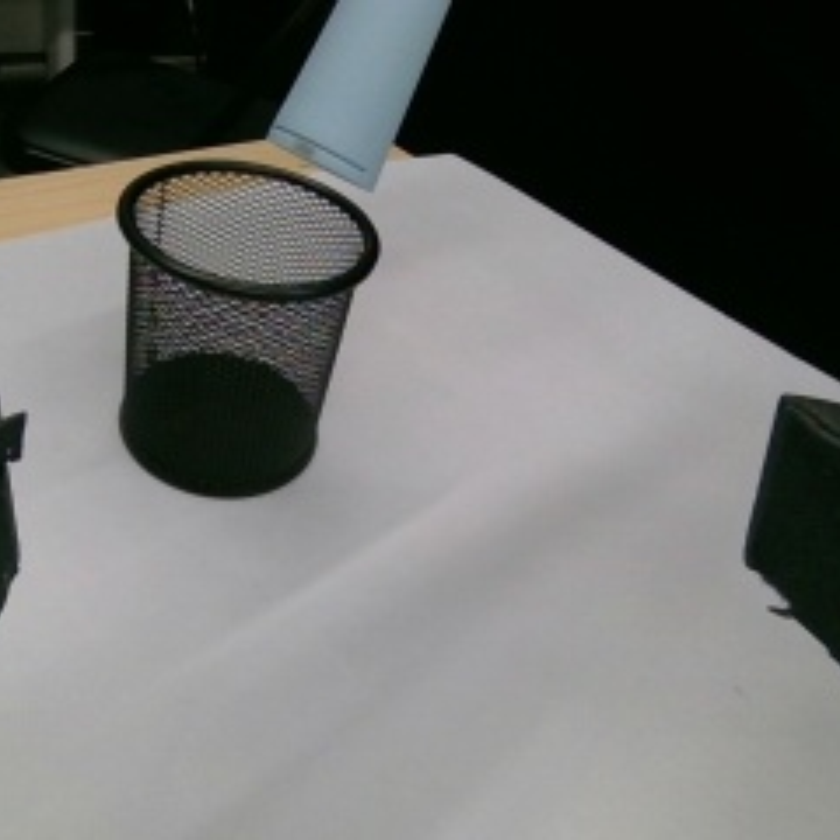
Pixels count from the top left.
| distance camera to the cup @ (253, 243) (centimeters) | 31.2 |
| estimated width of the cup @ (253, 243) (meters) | 0.075 |
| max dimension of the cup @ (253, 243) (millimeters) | 128 |
